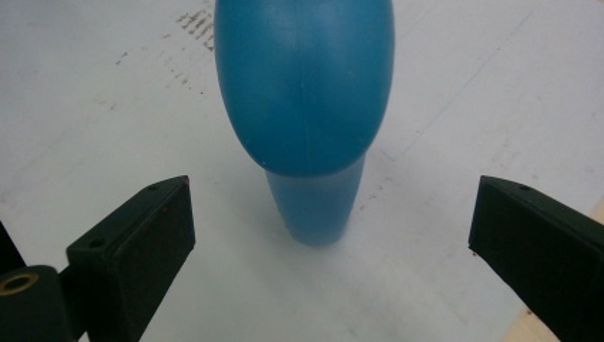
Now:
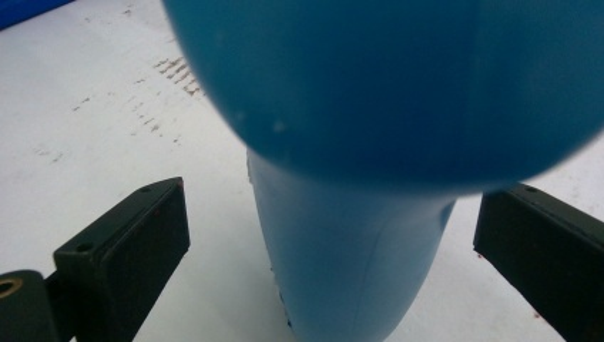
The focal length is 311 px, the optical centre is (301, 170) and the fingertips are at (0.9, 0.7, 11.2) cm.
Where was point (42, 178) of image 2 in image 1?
[106, 123]
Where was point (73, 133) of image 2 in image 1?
[120, 85]
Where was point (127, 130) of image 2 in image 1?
[162, 83]
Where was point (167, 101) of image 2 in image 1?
[191, 57]
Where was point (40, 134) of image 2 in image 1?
[96, 85]
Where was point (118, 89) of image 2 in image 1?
[150, 43]
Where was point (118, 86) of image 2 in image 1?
[149, 40]
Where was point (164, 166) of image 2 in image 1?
[195, 114]
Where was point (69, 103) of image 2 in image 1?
[111, 57]
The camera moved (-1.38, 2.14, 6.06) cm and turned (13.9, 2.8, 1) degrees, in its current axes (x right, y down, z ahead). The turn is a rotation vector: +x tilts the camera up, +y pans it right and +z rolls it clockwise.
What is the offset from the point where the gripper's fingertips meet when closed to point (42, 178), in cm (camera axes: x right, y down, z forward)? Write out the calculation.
In image 1: (106, 123)
Lens distortion: small
Corrected for the turn = (106, 123) rotated by (-13.9, -2.8, -1) degrees = (85, 202)
Disparity in x = 85 - 42 = 43 px
Pixels from centre = 85 - 301 = -216 px
Depth = (focal length * move right - pixels from centre * move ahead) / disparity = (311 * (-1.38) - (-216) * 6.06) / 43 = (-429.18 - (-1308.96)) / 43 = 879.78 / 43 = 20.5 cm
Right of the camera ~ -17.3 cm
Down from the camera ~ 0.6 cm
Offset = (right, down, depth) - fingertips = (-17.3, 0.6, 20.5) - (0.9, 0.7, 11.2) = (-18.2, -0.1, 9.3) cm
Would closing now pinch that exact spot? no
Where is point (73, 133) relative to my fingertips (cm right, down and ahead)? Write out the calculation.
In image 1: (120, 85)
Lens distortion: small
Corrected for the turn = (120, 85) rotated by (-13.9, -2.8, -1) degrees = (105, 164)
Disparity in x = 105 - 73 = 32 px
Pixels from centre = 105 - 301 = -196 px
Depth = (focal length * move right - pixels from centre * move ahead) / disparity = (311 * (-1.38) - (-196) * 6.06) / 32 = (-429.18 - (-1187.76)) / 32 = 758.58 / 32 = 23.7 cm
Right of the camera ~ -17.6 cm
Down from the camera ~ -2.9 cm
Offset = (right, down, depth) - fingertips = (-17.6, -2.9, 23.7) - (0.9, 0.7, 11.2) = (-18.5, -3.6, 12.5) cm
Would closing now pinch that exact spot? no
